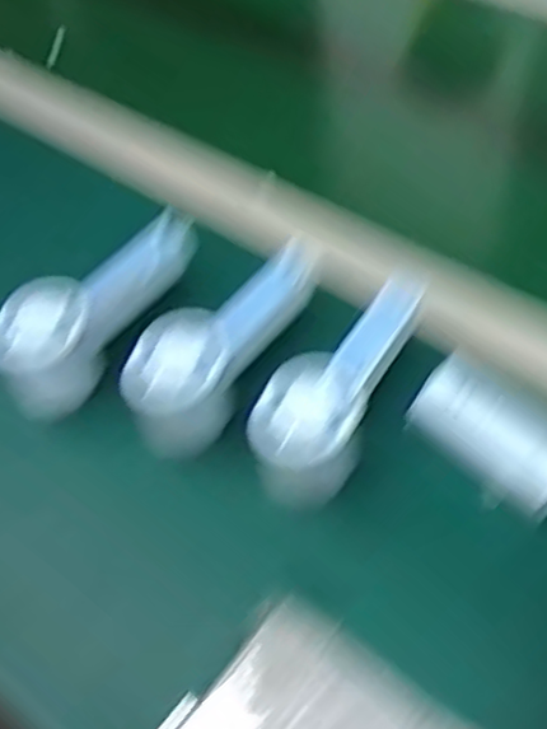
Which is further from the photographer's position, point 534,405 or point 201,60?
point 201,60

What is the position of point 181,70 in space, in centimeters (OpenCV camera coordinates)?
(-15.0, -47.9, 136.7)

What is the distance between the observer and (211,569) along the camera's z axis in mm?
650

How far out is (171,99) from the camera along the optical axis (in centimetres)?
140.5

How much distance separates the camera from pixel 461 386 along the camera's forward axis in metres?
0.501

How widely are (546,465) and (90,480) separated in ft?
1.016

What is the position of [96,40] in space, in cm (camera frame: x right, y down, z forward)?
(-25.9, -47.4, 123.2)

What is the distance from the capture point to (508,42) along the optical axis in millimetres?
1630

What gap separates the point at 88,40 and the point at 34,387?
0.850 m

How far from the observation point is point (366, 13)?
1496 mm

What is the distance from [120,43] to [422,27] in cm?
60.5

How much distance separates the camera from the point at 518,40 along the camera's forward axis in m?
1.626

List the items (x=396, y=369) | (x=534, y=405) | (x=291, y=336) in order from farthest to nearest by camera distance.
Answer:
(x=291, y=336) > (x=396, y=369) > (x=534, y=405)

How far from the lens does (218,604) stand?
65.9 centimetres

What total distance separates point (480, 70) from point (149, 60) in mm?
722

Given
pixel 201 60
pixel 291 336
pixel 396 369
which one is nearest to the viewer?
pixel 396 369

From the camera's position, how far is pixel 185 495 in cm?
62.1

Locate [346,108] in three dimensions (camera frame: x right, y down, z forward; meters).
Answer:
(0.148, -0.515, 1.671)

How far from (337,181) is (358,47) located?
0.335 meters

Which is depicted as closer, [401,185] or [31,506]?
[31,506]

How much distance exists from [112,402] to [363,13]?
1170 millimetres

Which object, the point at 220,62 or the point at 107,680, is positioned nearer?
the point at 107,680

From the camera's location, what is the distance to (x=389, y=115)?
1.718 m
